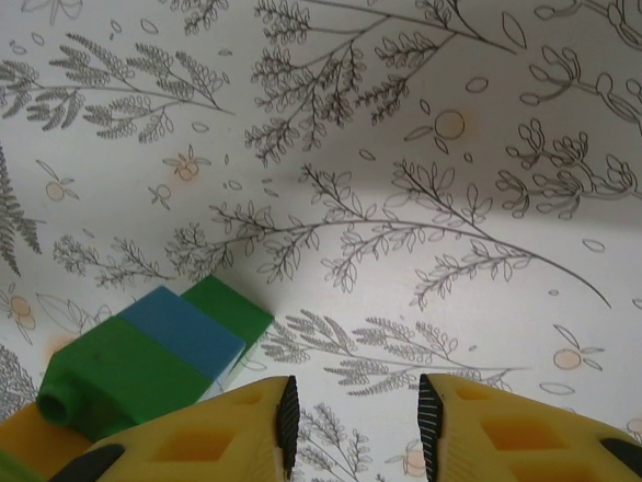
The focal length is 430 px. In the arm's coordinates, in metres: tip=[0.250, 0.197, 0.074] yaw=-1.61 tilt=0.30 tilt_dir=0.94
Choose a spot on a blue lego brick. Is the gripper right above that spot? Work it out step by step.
Blue lego brick: pixel (161, 314)
Going straight down, the gripper lands at: (400, 285)
Offset right in the image: about -0.076 m
Offset up in the image: about -0.004 m
Image right, in the arm's axes = (cos(yaw), sin(yaw)) = (cos(-1.61), sin(-1.61)) = (-0.039, -0.999)
Image up, in the arm's axes = (-sin(yaw), cos(yaw)) = (0.999, -0.039)
Move = offset right * image right + offset up * image up = -0.076 * (-0.039, -0.999) + (-0.004) * (0.999, -0.039) = (-0.001, 0.076) m
Goal = tip + move = (0.250, 0.197) + (-0.001, 0.076) = (0.249, 0.273) m
Distance to move = sqrt((-0.001)^2 + 0.076^2) = 0.076 m
Lined up (within 0.02 m)? 0.076 >= 0.02, so no
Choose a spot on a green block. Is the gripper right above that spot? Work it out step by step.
Green block: pixel (113, 380)
Going straight down, the gripper lands at: (400, 285)
Offset right in the image: about -0.074 m
Offset up in the image: about -0.012 m
Image right, in the arm's axes = (cos(yaw), sin(yaw)) = (cos(-1.61), sin(-1.61)) = (-0.039, -0.999)
Image up, in the arm's axes = (-sin(yaw), cos(yaw)) = (0.999, -0.039)
Move = offset right * image right + offset up * image up = -0.074 * (-0.039, -0.999) + (-0.012) * (0.999, -0.039) = (-0.009, 0.074) m
Goal = tip + move = (0.250, 0.197) + (-0.009, 0.074) = (0.241, 0.271) m
Distance to move = sqrt((-0.009)^2 + 0.074^2) = 0.075 m
Lined up (within 0.02 m)? 0.075 >= 0.02, so no
